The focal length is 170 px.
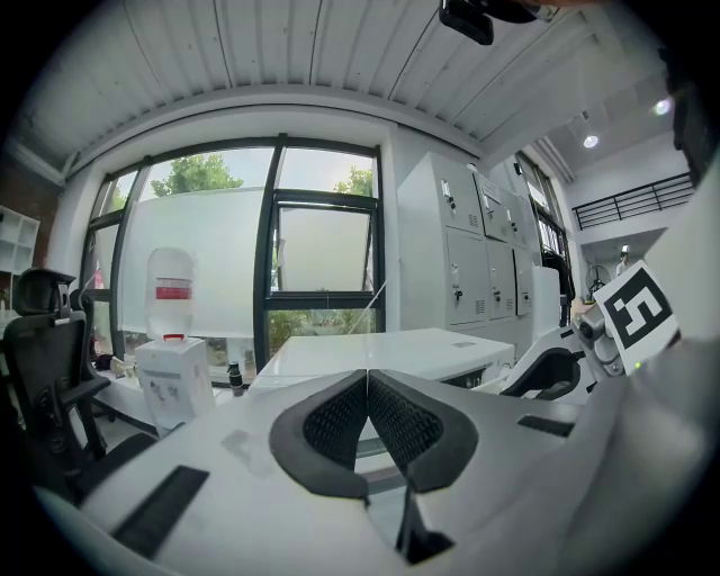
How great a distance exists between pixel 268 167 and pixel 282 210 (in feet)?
1.497

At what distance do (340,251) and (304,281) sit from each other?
15.38 inches

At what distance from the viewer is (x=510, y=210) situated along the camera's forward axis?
2.941 ft

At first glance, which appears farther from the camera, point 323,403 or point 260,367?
point 260,367

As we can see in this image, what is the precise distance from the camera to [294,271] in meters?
1.319

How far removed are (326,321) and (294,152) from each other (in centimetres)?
157.3

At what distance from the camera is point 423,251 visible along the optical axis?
84.6 centimetres

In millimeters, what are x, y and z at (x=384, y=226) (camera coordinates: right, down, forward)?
(165, -504, 1357)

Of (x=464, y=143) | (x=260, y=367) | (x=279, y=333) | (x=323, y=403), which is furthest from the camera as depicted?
(x=464, y=143)

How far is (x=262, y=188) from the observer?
116.7cm

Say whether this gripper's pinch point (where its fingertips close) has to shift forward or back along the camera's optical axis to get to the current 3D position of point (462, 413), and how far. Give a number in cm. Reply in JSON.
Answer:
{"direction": "back", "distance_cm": 6.1}

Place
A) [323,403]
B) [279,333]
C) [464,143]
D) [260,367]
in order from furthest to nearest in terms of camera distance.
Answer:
[464,143] > [279,333] > [260,367] > [323,403]

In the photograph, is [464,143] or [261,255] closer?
[261,255]

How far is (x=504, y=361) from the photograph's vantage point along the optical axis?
0.773 ft

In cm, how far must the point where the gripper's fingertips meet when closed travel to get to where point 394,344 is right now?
23.5

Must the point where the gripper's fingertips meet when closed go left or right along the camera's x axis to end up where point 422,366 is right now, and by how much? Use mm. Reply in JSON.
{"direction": "right", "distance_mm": 71}

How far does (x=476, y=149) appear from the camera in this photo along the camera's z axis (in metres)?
1.389

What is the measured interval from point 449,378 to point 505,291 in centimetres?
91.8

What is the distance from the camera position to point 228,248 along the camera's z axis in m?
1.079

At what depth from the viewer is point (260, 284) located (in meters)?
1.079

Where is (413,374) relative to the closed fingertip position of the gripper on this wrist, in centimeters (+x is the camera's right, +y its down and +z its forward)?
(5.3, 5.4, 8.3)

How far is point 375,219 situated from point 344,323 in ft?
2.942

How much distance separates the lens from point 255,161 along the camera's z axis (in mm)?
1165

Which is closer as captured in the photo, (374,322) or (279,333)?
(279,333)

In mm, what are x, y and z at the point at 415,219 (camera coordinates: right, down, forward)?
(293, -386, 911)

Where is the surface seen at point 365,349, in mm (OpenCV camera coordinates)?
(2, 115, 304)

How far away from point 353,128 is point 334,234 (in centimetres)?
102.1
